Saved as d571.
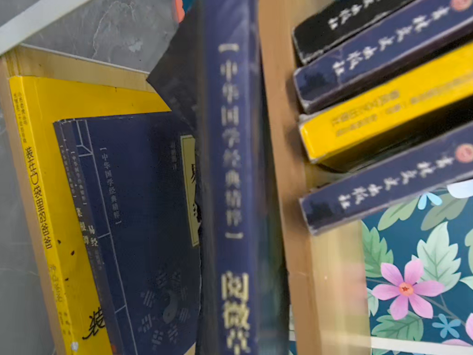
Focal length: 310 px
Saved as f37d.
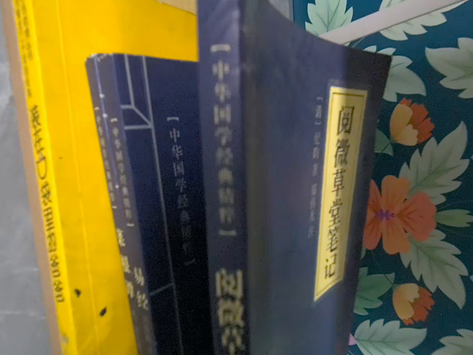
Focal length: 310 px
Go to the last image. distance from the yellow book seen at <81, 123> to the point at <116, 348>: 7.4 cm
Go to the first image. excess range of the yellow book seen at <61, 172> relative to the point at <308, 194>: 9.3 cm
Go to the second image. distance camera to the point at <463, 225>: 26.3 cm
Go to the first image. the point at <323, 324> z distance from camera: 12.6 cm
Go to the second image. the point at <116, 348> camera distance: 10.7 cm
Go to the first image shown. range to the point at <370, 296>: 39.0 cm
